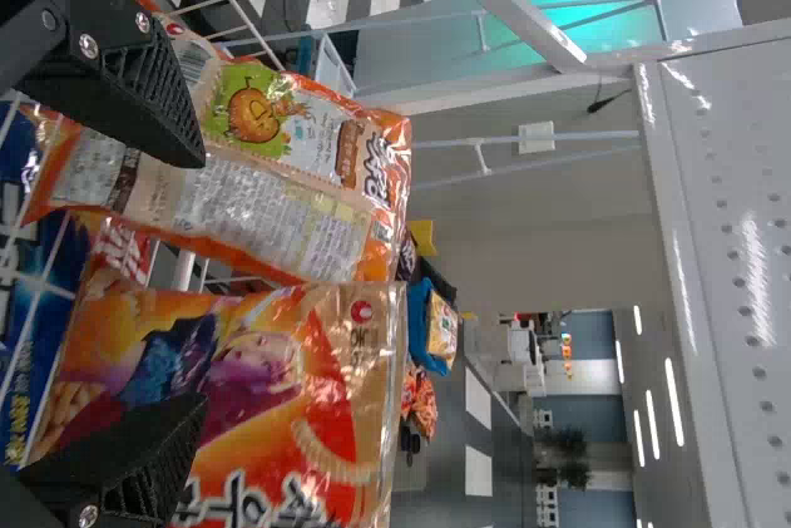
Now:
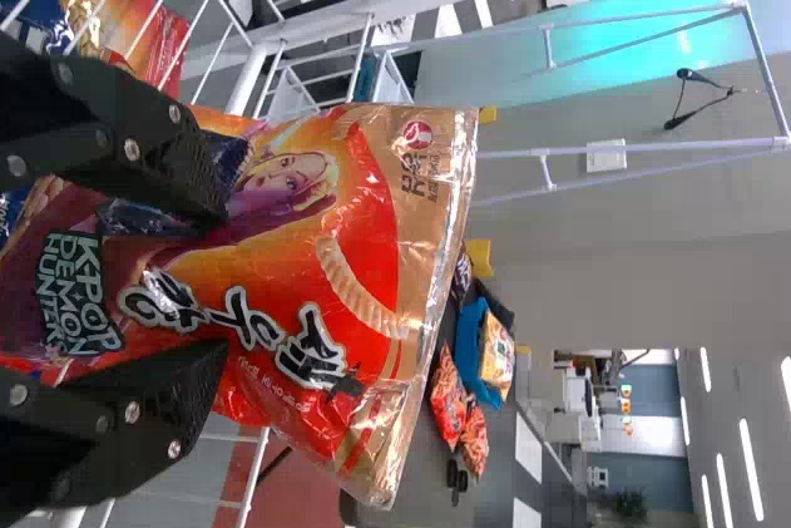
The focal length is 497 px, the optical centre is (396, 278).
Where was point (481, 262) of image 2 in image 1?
[425, 242]
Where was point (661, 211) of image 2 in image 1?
[584, 192]
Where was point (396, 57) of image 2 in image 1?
[333, 34]
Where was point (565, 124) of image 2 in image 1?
[499, 107]
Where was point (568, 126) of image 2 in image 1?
[501, 108]
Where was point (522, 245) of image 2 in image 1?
[461, 225]
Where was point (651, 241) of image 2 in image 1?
[575, 220]
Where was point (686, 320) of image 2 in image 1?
[609, 285]
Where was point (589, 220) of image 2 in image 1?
[522, 200]
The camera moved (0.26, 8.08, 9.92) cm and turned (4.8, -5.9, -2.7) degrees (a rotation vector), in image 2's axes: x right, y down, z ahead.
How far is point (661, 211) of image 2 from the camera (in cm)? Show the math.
In image 1: (584, 192)
Lens distortion: small
Without the rotation = (584, 192) rotated by (-4.8, 5.9, 2.7) degrees = (646, 242)
Parallax in y = 242 - 211 = 31 px
Pixels from centre = 242 - 278 = -36 px
Depth = (focal length × move down - pixels from centre × move ahead) / parallax = (497 × 8.08 - (-36) × 9.92) / 31 = (4015.76 - (-357.12)) / 31 = 4372.88 / 31 = 141.1 cm
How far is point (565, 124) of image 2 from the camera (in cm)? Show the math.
In image 1: (499, 107)
Lens distortion: small
Without the rotation = (499, 107) rotated by (-4.8, 5.9, 2.7) degrees = (558, 155)
Parallax in y = 155 - 124 = 31 px
Pixels from centre = 155 - 278 = -123 px
Depth = (focal length × move down - pixels from centre × move ahead) / parallax = (497 × 8.08 - (-123) × 9.92) / 31 = (4015.76 - (-1220.16)) / 31 = 5235.92 / 31 = 168.9 cm
